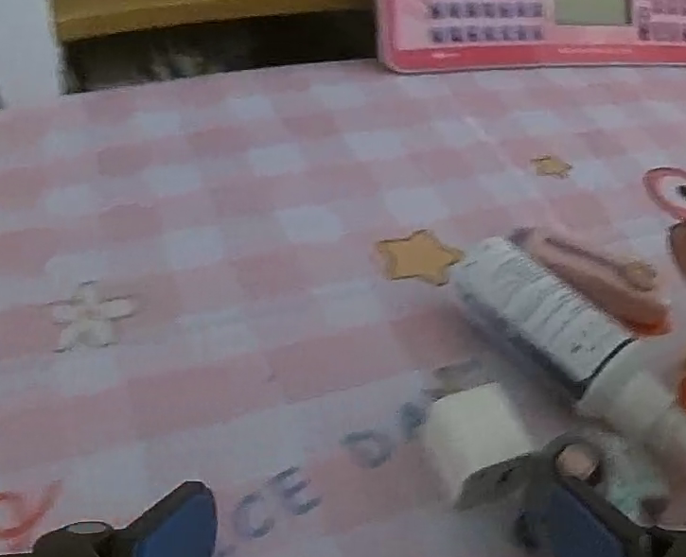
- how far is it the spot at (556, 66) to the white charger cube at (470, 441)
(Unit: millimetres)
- 331 mm.
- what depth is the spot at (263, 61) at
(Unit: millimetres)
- 451 mm.
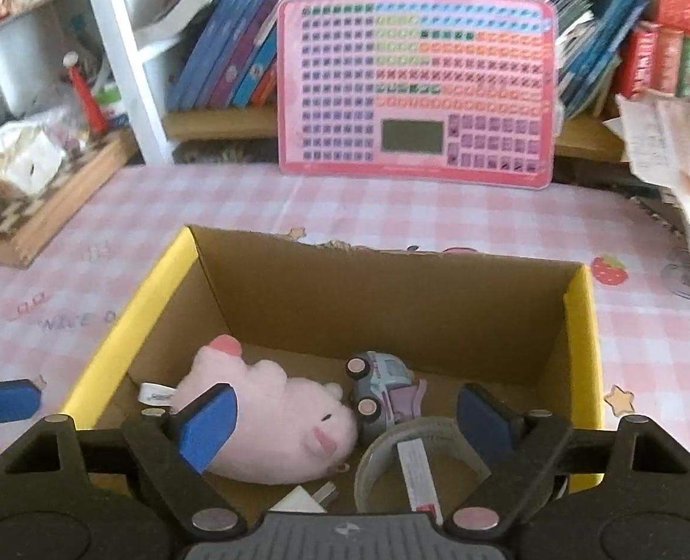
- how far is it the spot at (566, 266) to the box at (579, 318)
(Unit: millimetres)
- 31 mm.
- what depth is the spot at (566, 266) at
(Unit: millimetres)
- 211 mm.
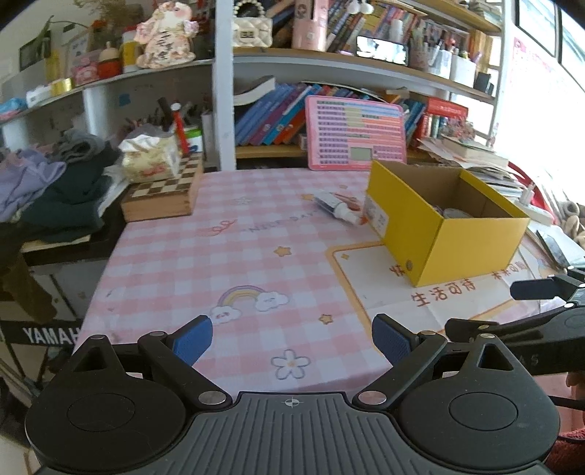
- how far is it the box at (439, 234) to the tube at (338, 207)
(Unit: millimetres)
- 219 mm.
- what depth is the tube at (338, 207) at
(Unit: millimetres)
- 498 mm.
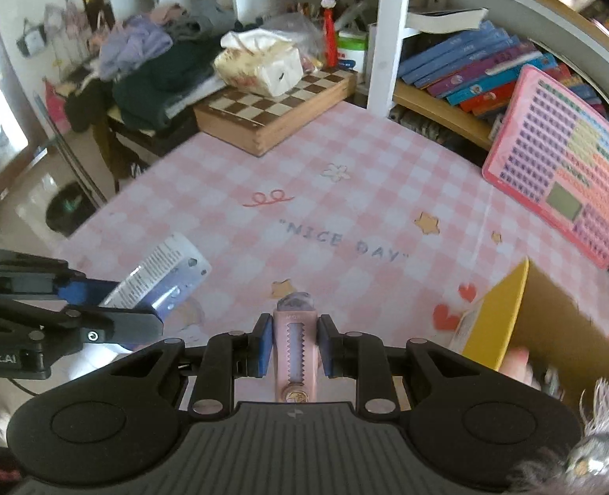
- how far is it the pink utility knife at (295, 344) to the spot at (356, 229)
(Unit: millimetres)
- 244 mm.
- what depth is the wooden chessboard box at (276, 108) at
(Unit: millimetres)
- 404 mm.
